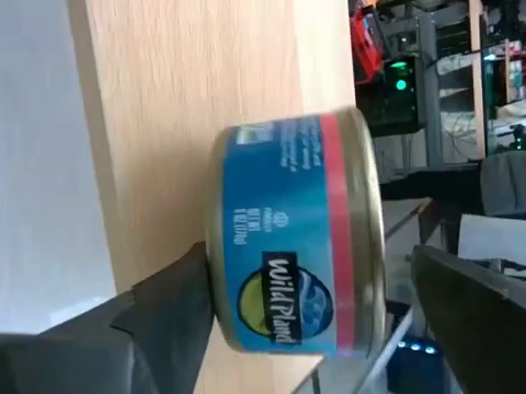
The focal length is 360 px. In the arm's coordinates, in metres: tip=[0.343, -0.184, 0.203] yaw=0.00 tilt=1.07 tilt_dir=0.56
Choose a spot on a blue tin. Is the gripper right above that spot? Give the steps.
Blue tin: at (296, 229)
Going straight down, the gripper lands at: (31, 249)
Offset right in the picture ≈ -0.022 m (measured parallel to the ground, though from here the point appears right of the landing spot)
Offset up in the picture ≈ 0.009 m
Picture right, in the arm's axes = (cos(yaw), sin(yaw)) = (cos(0.00), sin(0.00)) = (1.000, 0.000)
Picture up, in the arm's axes = (-sin(yaw), cos(yaw)) = (0.000, 1.000)
Move = offset right × picture right + offset up × picture up = -0.022 × (1.000, 0.000) + 0.009 × (0.000, 1.000) = (-0.022, 0.009) m
New position = tip + move = (0.343, -0.184) + (-0.022, 0.009) = (0.321, -0.175) m
Distance to move = √((-0.022)² + 0.009²) = 0.024 m
Lined up (within 0.02 m)? 0.024 ≥ 0.02, so no
